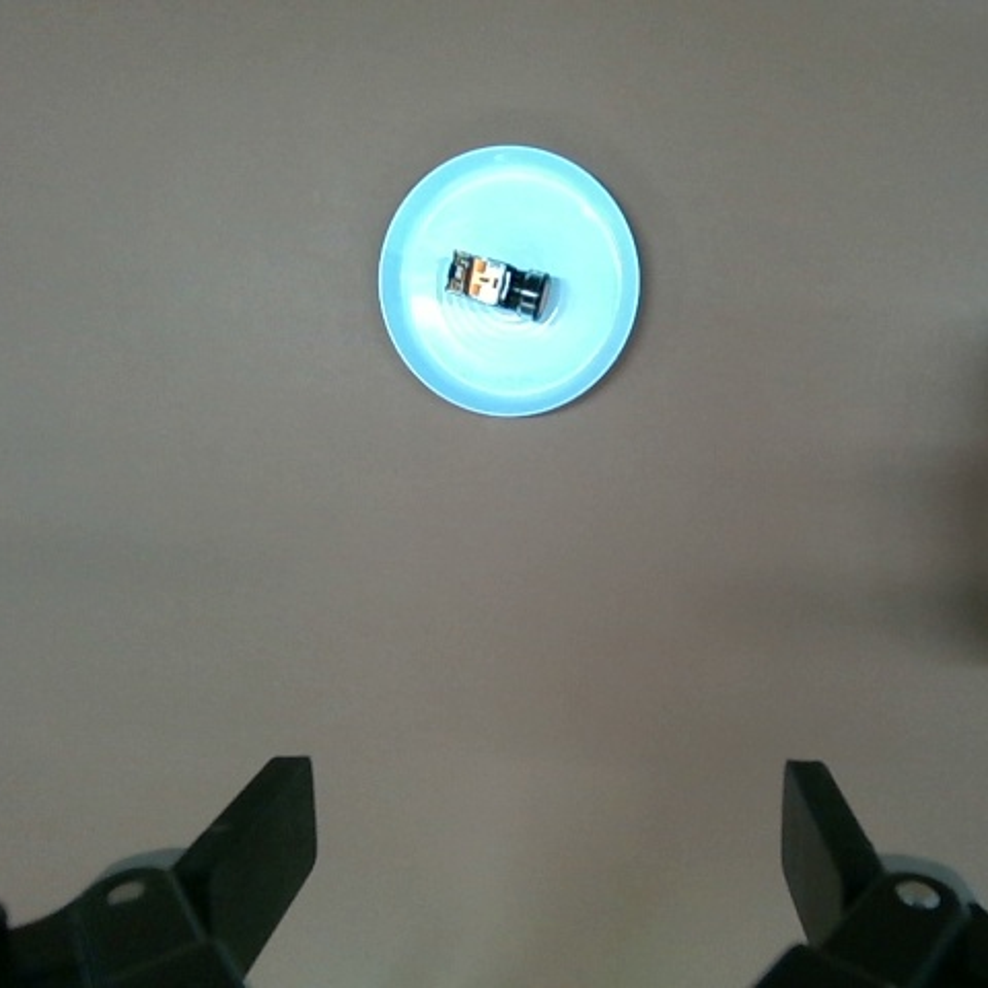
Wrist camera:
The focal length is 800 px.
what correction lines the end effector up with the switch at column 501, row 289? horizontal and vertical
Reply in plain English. Move 2.2 in left and 6.8 in up to align with the switch at column 501, row 289.
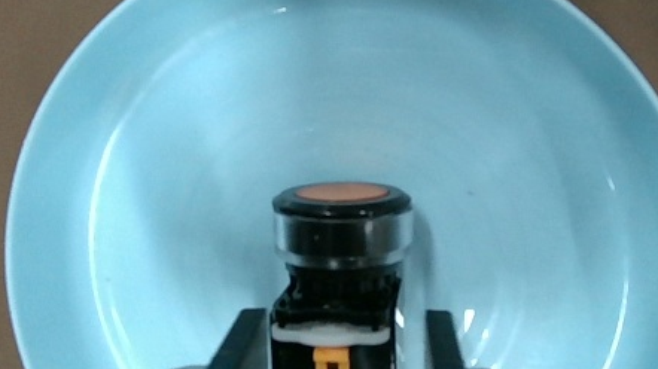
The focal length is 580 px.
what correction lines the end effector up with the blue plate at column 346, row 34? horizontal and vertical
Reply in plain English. Move 0.1 in right and 3.6 in up to align with the blue plate at column 346, row 34.
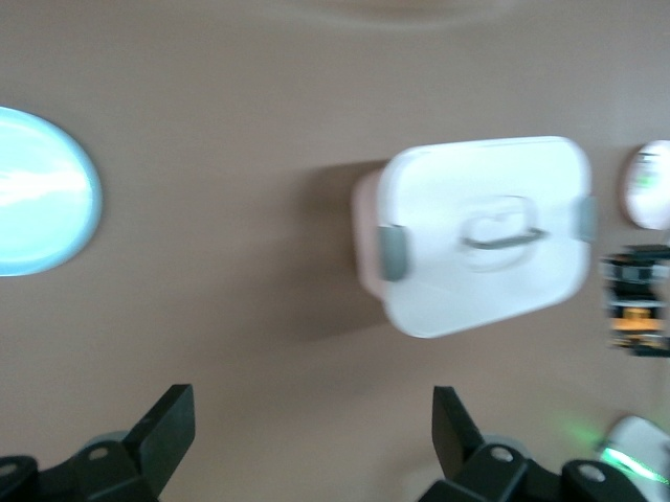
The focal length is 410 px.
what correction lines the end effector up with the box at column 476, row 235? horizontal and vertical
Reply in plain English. Move 7.3 in right and 2.2 in up to align with the box.
